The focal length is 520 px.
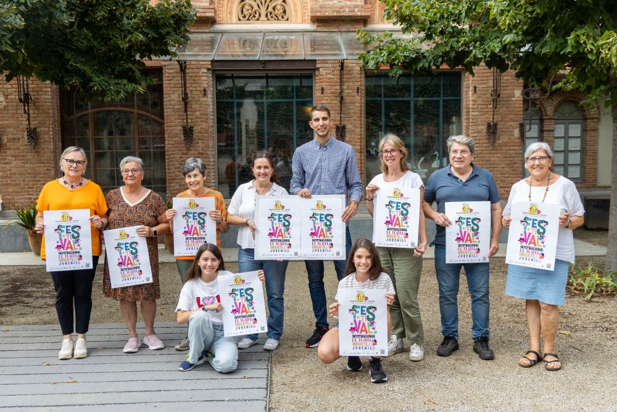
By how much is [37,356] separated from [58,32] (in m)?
3.99

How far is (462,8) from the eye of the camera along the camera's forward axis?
7.15 m

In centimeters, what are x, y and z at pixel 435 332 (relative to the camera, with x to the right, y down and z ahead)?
(136, 135, 553)

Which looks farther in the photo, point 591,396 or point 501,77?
point 501,77

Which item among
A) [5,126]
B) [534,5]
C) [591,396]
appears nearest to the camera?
[591,396]

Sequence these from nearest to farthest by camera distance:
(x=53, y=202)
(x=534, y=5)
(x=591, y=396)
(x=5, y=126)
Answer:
(x=591, y=396)
(x=53, y=202)
(x=534, y=5)
(x=5, y=126)

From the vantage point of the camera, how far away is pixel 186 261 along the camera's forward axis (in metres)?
5.01

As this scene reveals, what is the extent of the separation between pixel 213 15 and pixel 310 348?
8464 millimetres

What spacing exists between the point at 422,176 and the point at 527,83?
447cm

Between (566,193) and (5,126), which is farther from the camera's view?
(5,126)

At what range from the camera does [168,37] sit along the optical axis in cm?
773

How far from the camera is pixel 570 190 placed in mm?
4387

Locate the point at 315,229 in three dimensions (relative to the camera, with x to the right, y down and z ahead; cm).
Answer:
(7, 22, 481)

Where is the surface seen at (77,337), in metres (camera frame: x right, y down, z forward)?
(-2.22, 1.26, 4.98)

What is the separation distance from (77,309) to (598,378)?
460cm

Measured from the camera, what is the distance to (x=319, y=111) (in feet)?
15.7

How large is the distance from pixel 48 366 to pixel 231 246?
22.0 feet

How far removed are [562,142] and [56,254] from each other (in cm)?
1355

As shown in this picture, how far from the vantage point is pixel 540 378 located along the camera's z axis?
4.26 metres

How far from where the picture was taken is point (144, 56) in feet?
25.7

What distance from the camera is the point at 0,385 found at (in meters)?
4.20

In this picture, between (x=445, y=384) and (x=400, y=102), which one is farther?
(x=400, y=102)

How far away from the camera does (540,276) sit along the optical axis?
4.45 metres
